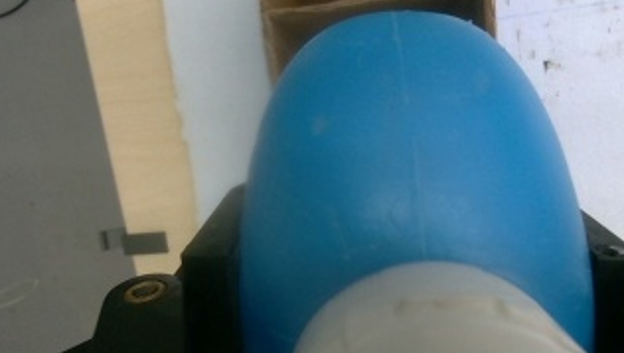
Could you estimate how far the spot at (239, 336) is from the camera?

Approx. 78 mm.

which one closer to camera, the spot at (54, 208) or the bottle seen at (413, 158)?

The bottle seen at (413, 158).

I need to know which is nearer the camera, the spot at (10, 30) or the spot at (362, 294).

The spot at (362, 294).

The spot at (58, 196) or the spot at (605, 336): which one is nearer the camera?

The spot at (605, 336).

